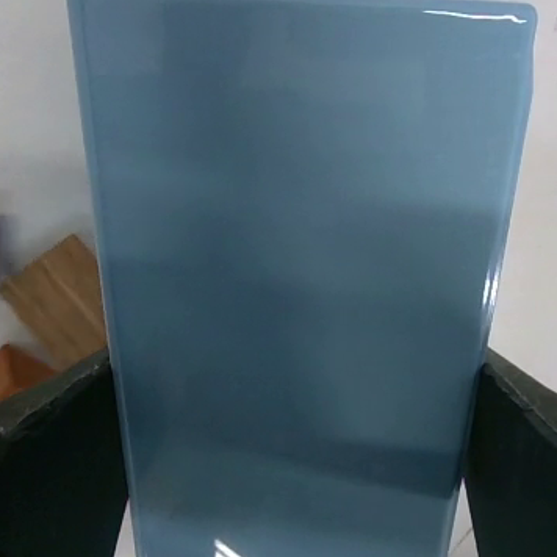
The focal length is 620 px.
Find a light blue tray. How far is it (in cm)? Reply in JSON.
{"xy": [304, 154], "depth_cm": 9.6}
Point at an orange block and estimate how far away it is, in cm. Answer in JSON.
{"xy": [13, 370], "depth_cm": 20.2}
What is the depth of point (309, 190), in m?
0.098
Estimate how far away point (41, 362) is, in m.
0.215
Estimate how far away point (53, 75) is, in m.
0.193
